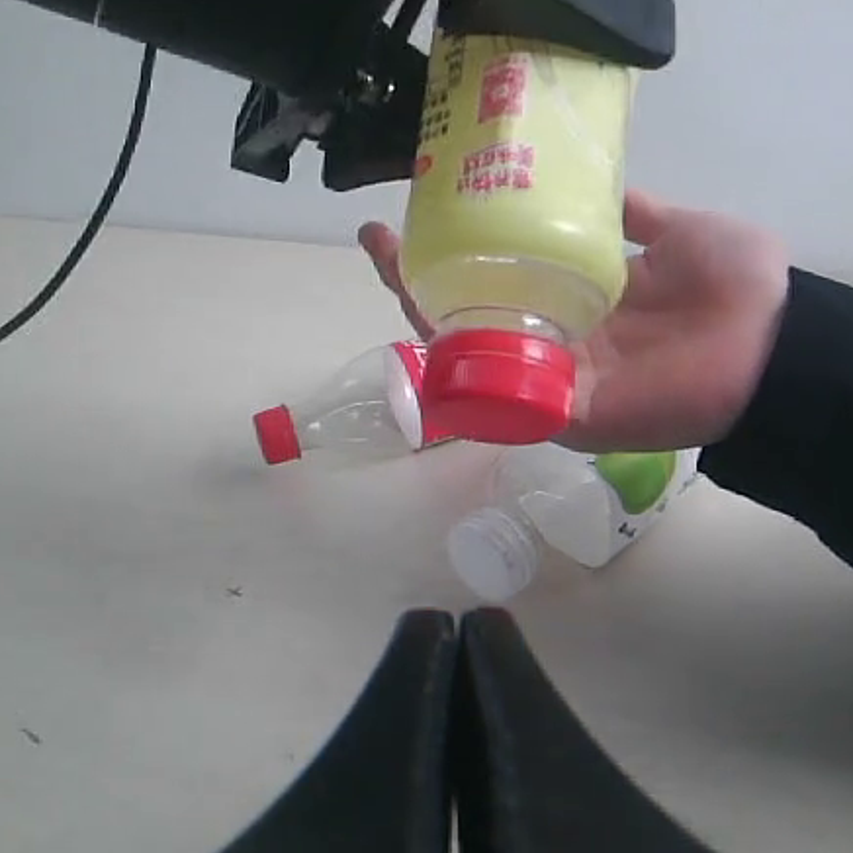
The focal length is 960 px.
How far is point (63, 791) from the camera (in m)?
0.395
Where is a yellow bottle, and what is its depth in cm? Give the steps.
Location: (513, 235)
Edge pixels: (494, 440), (536, 41)
Size in the image = √((536 − 494)² + (440 − 41)²) = 401 px
Physical size ≈ 9.9 cm
Distance = focal length × physical size / size in the image = 960 × 9.9 / 401 = 23.7 cm
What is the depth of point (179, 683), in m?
0.437
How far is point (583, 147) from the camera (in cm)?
23.3
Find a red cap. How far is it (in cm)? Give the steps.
Location: (499, 386)
Edge pixels: (425, 378), (571, 394)
Size in the image = √((571 − 425)² + (394 − 378)²) = 147 px
Physical size ≈ 3.6 cm
Distance = focal length × physical size / size in the image = 960 × 3.6 / 147 = 23.5 cm
